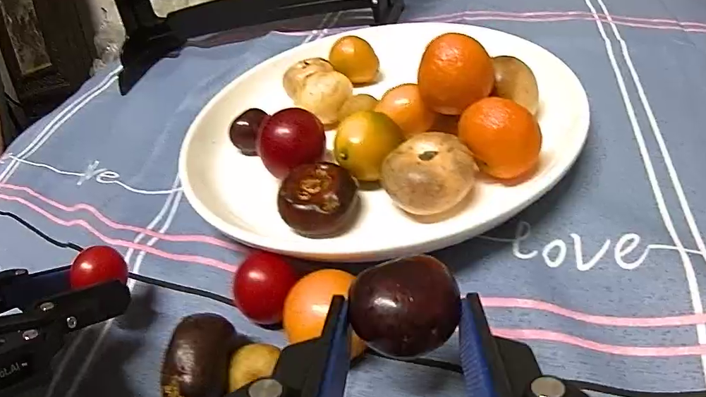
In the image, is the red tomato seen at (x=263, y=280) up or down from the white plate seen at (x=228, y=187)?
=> down
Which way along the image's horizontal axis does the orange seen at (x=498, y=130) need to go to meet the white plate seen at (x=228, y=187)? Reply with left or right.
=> left
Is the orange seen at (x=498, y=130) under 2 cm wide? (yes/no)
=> no
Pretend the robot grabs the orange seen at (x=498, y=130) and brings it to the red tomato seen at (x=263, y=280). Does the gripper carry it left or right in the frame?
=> left
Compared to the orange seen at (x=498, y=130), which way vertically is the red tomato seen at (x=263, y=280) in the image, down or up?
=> down
